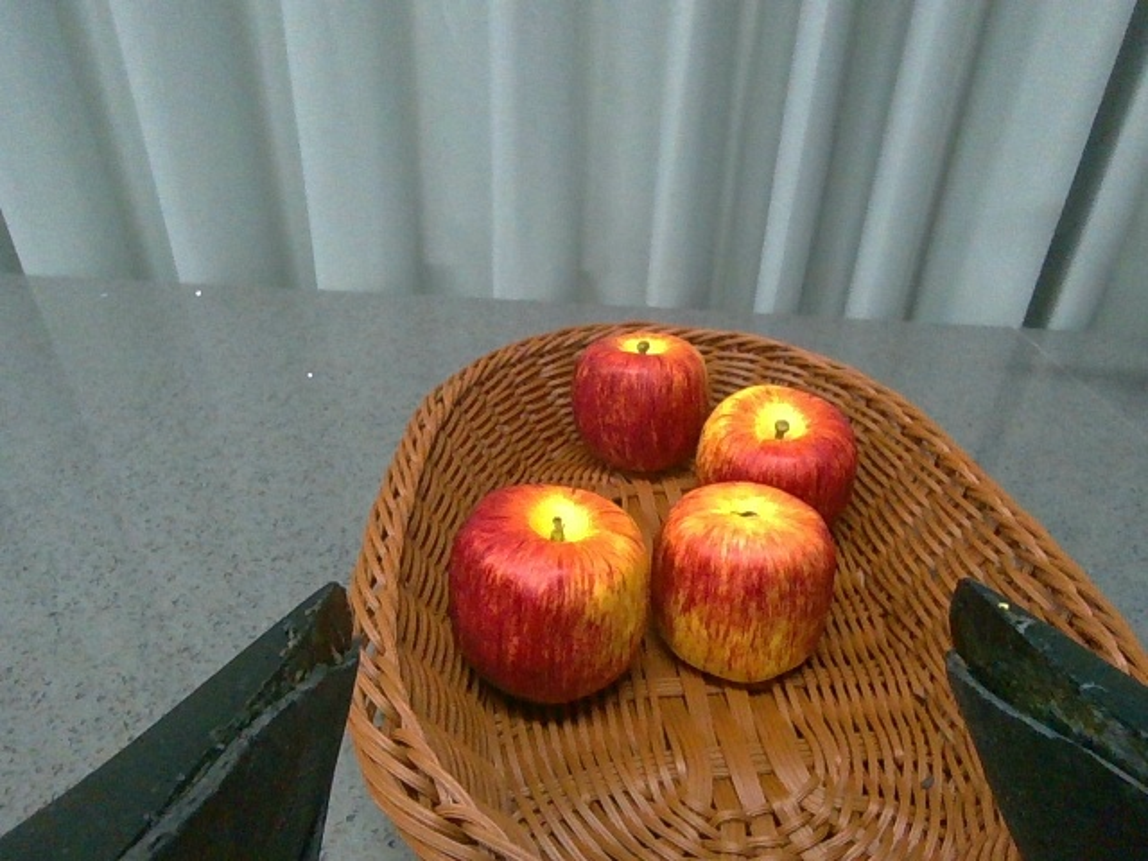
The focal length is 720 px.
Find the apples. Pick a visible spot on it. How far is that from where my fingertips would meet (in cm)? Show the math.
Where the fingertips would meet: pixel (636, 592), depth ≈ 10.2 cm
Apples: pixel (551, 589), depth ≈ 21.6 cm
Ahead = object depth - fingertip depth = 21.6 - 10.2 = 11.4 cm
Right of the fingertips ≈ -1.6 cm
Down from the fingertips ≈ 2.3 cm
Straight-line distance = √(ahead² + right² + down²) = √(11.4² + (-1.6)² + 2.3²) = 11.7 cm
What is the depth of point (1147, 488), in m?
0.408
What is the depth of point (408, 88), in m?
0.606
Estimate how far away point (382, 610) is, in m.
0.214
